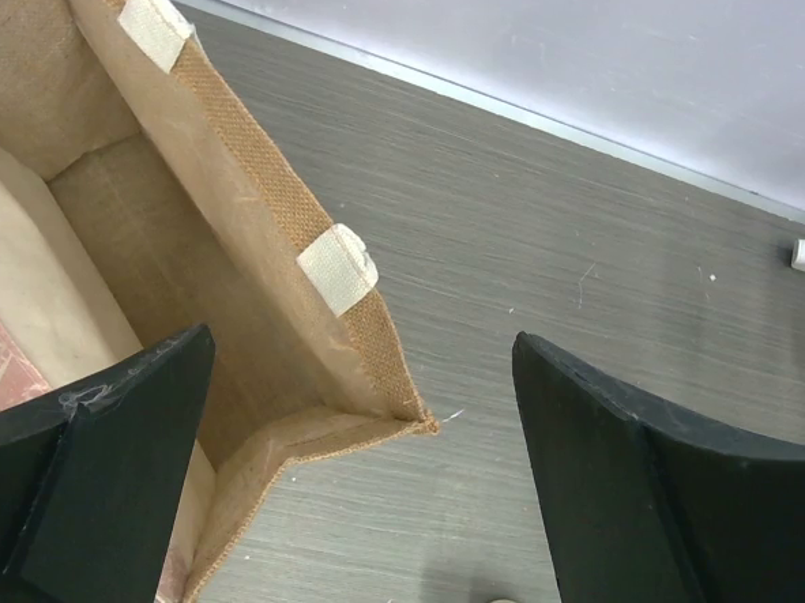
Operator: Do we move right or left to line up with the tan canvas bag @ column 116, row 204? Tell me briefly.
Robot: I'd say left.
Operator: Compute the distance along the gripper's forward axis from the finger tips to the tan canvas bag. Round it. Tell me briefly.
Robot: 27 centimeters from the fingertips.
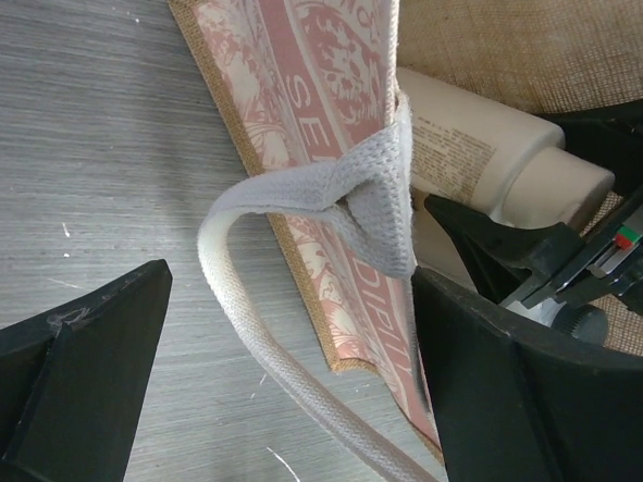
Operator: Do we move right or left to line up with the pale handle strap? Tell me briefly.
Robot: I'd say right.
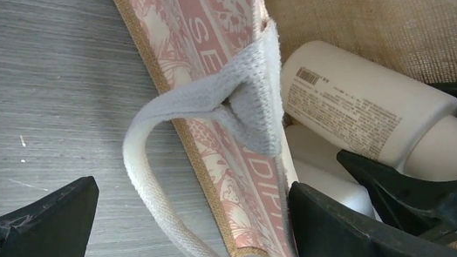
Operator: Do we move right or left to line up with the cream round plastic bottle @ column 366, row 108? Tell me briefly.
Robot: I'd say right.
